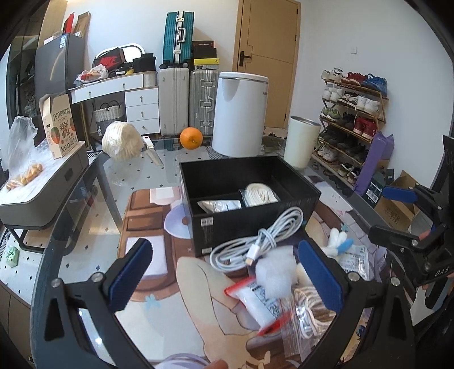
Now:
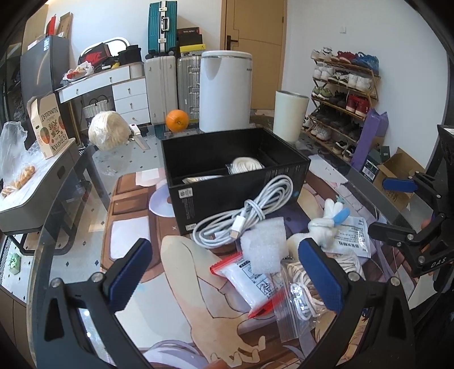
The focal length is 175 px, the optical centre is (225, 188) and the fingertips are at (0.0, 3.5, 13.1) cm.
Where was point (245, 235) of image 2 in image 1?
[259, 263]
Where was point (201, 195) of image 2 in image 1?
[219, 222]
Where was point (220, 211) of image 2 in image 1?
[235, 237]
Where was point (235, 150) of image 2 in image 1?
[248, 176]
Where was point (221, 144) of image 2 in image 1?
[236, 170]
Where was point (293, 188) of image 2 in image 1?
[303, 218]
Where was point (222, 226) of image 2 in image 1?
[238, 253]
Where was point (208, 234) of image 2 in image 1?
[225, 259]
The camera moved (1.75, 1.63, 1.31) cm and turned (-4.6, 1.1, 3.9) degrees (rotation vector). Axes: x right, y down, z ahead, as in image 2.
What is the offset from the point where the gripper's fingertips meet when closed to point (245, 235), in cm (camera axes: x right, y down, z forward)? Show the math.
In image 1: (259, 263)
Lens distortion: too large to triangulate
Estimated depth ≈ 14.6 cm
Right of the camera ≈ 1.7 cm
Down from the camera ≈ 4.1 cm
Offset = (right, down, depth) - fingertips = (1.7, 4.1, 14.6) - (0.0, 3.5, 13.1) = (1.7, 0.6, 1.5) cm
Between the fingers? maybe
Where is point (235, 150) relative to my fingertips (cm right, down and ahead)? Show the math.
In image 1: (248, 176)
Lens distortion: too large to triangulate
Estimated depth ≈ 29.2 cm
Right of the camera ≈ 1.6 cm
Down from the camera ≈ -6.5 cm
Offset = (right, down, depth) - fingertips = (1.6, -6.5, 29.2) - (0.0, 3.5, 13.1) = (1.6, -10.0, 16.1) cm
Between the fingers? no
